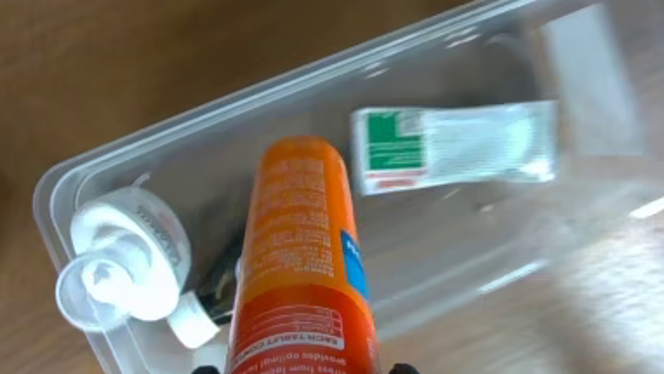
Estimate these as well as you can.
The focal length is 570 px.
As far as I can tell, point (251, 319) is 94 millimeters from the camera.
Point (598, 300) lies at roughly 407 millimeters from the camera.
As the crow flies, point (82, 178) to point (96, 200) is 14 millimeters.
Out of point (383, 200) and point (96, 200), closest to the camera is point (96, 200).
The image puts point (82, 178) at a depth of 249 millimeters.
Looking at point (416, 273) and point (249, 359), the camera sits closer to point (249, 359).
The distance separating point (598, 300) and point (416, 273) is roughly 139 millimeters.
